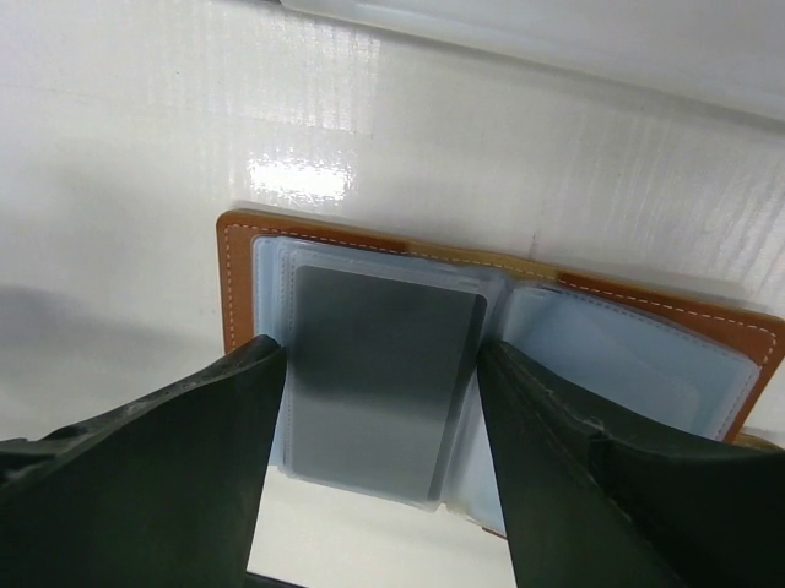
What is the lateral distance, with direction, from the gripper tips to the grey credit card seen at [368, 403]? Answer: left by 4mm
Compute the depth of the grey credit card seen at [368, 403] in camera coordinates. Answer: 154mm
